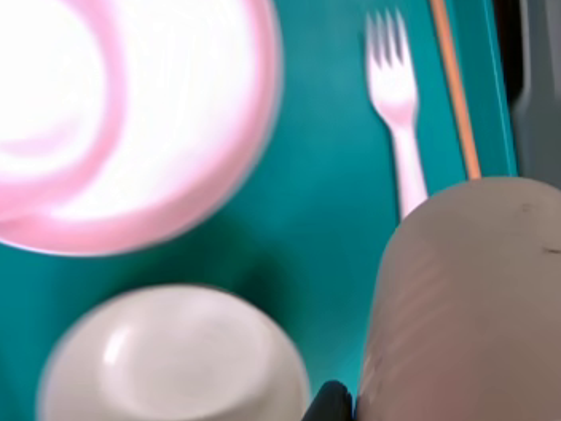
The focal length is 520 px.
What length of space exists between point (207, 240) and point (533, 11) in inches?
7.85

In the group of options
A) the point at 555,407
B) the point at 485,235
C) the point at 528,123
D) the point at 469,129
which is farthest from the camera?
the point at 469,129

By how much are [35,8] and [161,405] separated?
0.679 ft

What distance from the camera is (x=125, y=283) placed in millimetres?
286

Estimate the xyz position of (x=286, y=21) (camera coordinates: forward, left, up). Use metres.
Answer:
(0.270, -0.004, 0.097)

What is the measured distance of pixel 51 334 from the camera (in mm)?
289

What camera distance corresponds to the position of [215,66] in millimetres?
267

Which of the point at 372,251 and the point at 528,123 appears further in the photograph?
the point at 372,251

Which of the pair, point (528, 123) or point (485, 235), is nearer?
point (485, 235)

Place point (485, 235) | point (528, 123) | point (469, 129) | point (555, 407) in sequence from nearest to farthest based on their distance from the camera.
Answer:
point (555, 407)
point (485, 235)
point (528, 123)
point (469, 129)

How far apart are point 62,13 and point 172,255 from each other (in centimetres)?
12.6

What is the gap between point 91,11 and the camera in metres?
0.261

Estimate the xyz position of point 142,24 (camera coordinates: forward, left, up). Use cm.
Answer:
(26.5, 6.5, 9.0)

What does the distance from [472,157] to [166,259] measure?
0.577 ft

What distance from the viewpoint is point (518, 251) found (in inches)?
3.37

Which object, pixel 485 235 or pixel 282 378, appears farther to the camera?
pixel 282 378

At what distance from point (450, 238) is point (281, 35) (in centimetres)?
19.9

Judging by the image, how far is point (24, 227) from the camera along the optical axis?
0.881ft

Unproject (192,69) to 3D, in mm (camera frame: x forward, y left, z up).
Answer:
(268, 43, 70)

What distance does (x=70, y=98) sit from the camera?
0.267 metres

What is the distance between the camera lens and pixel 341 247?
0.287m

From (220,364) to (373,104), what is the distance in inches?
6.43

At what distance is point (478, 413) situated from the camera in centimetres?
5.7
